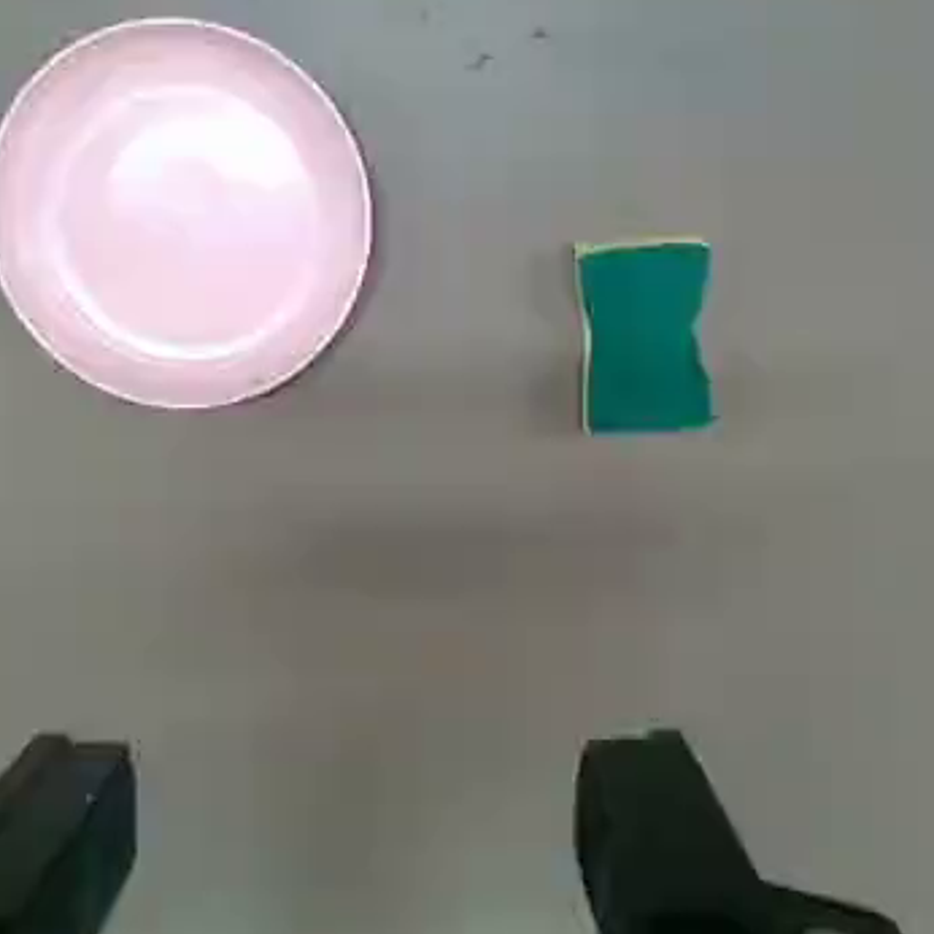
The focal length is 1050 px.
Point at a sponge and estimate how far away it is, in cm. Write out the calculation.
Position in the image: (646, 336)
Edges: (641, 241), (650, 433)
Apparent size = √((650 - 641)² + (433 - 241)²) = 192 px
Real size ≈ 10.4 cm
Distance = focal length × real size / apparent size = 1050 × 10.4 / 192 = 56.9 cm
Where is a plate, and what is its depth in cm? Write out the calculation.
Position in the image: (179, 214)
Edges: (37, 73), (319, 356)
Apparent size = √((319 - 37)² + (356 - 73)²) = 400 px
Real size ≈ 20.0 cm
Distance = focal length × real size / apparent size = 1050 × 20.0 / 400 = 52.5 cm
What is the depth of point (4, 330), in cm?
57.4
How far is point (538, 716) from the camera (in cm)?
63.2
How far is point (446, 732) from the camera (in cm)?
63.3
